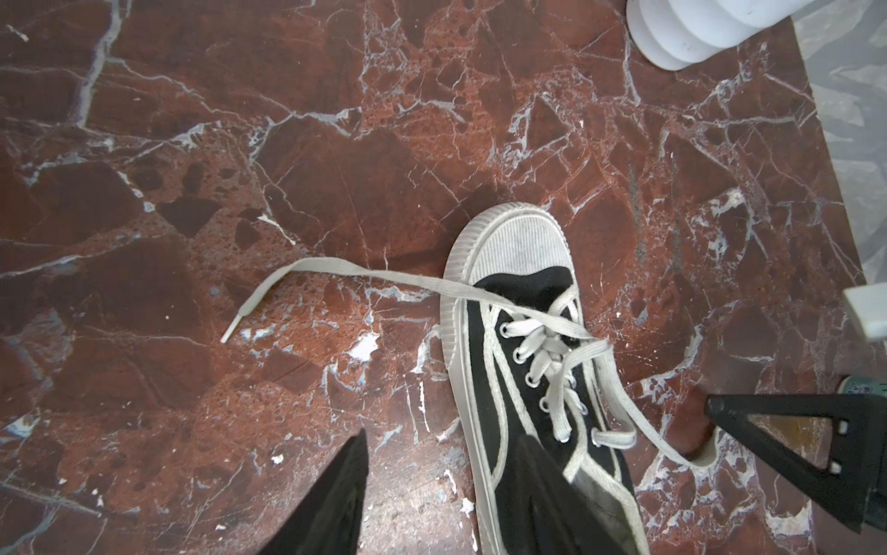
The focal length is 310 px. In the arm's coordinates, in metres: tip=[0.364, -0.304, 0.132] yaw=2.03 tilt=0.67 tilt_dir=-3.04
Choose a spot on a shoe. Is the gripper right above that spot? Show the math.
Shoe: pixel (528, 360)
Where the gripper would land: (390, 386)
Gap right in the picture ≈ 0.075 m
Gap up in the picture ≈ 0.018 m
Picture right, in the arm's axes = (cos(yaw), sin(yaw)) = (cos(2.03), sin(2.03)) = (-0.443, 0.896)
Picture up, in the arm's axes = (-sin(yaw), cos(yaw)) = (-0.896, -0.443)
Move = gap right × picture right + gap up × picture up = 0.075 × (-0.443, 0.896) + 0.018 × (-0.896, -0.443) = (-0.049, 0.059) m
New position = tip + move = (0.364, -0.304) + (-0.049, 0.059) = (0.315, -0.245) m
Distance to move = √((-0.049)² + 0.059²) = 0.077 m
Lined up (within 0.02 m)? 0.077 ≥ 0.02, so no
